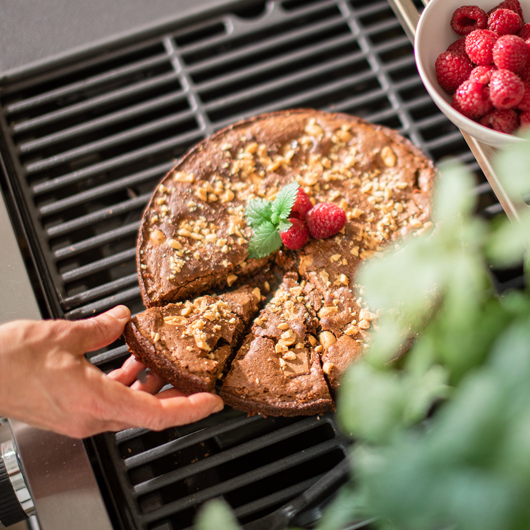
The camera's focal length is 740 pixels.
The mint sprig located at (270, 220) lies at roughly 56.6 centimeters from the camera.
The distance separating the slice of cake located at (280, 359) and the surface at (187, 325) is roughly 7.4 centimeters.
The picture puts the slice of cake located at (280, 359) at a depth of 54.5 centimeters.
